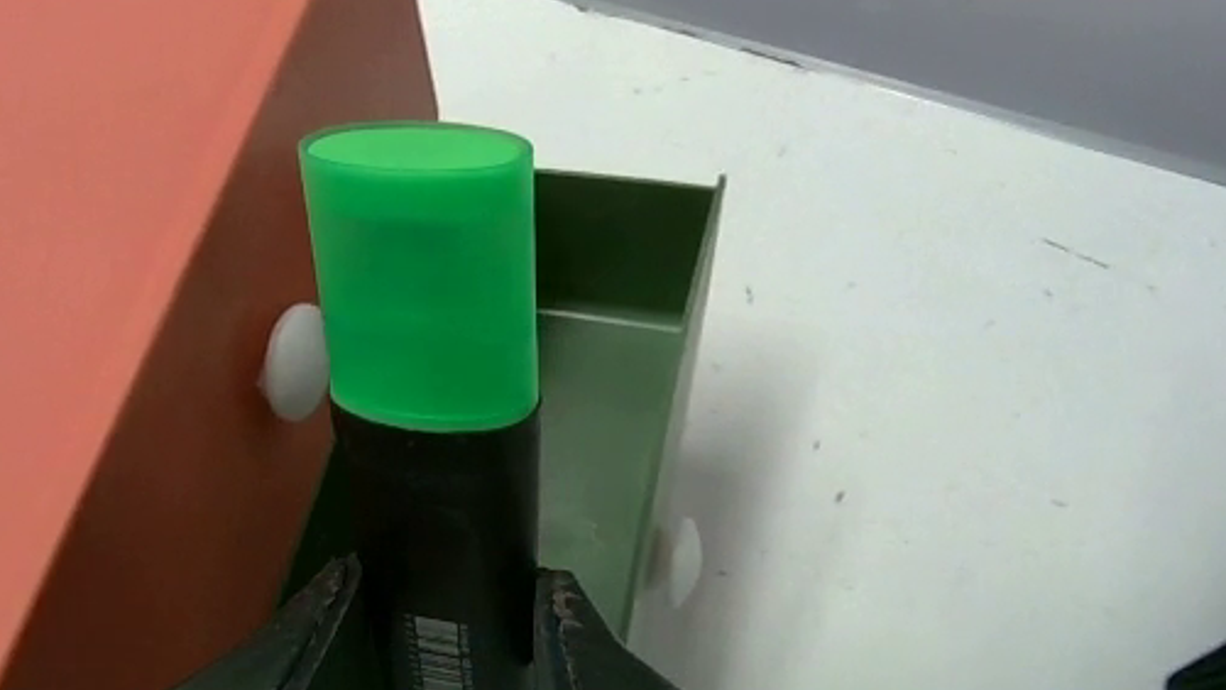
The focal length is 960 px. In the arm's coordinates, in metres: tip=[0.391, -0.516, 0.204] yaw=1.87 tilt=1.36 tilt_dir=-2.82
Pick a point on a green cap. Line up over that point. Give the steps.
Green cap: at (417, 204)
Going straight down, the gripper lands at: (453, 589)
Gap right in the picture ≈ 0.006 m (measured in the arm's xy plane; from this camera angle, the point appears left of the landing spot)
Gap up in the picture ≈ 0.018 m
Picture right, in the arm's axes = (cos(yaw), sin(yaw)) = (cos(1.87), sin(1.87)) = (-0.295, 0.956)
Picture up, in the arm's axes = (-sin(yaw), cos(yaw)) = (-0.956, -0.295)
Move = gap right × picture right + gap up × picture up = 0.006 × (-0.295, 0.956) + 0.018 × (-0.956, -0.295) = (-0.019, 0.000) m
New position = tip + move = (0.391, -0.516) + (-0.019, 0.000) = (0.372, -0.516) m
Distance to move = √((-0.019)² + 0.000²) = 0.019 m
Lined up before moving (within 0.02 m)? 0.019 < 0.02, so yes
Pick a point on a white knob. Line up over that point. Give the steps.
White knob: at (292, 380)
Going straight down, the gripper lands at: (453, 589)
Gap right in the picture ≈ -0.029 m
Gap up in the picture ≈ 0.040 m
Picture right, in the arm's axes = (cos(yaw), sin(yaw)) = (cos(1.87), sin(1.87)) = (-0.295, 0.956)
Picture up, in the arm's axes = (-sin(yaw), cos(yaw)) = (-0.956, -0.295)
Move = gap right × picture right + gap up × picture up = -0.029 × (-0.295, 0.956) + 0.040 × (-0.956, -0.295) = (-0.030, -0.040) m
New position = tip + move = (0.391, -0.516) + (-0.030, -0.040) = (0.361, -0.556) m
Distance to move = √((-0.030)² + (-0.040)²) = 0.050 m
Lined up before moving (within 0.02 m)? 0.050 ≥ 0.02, so no
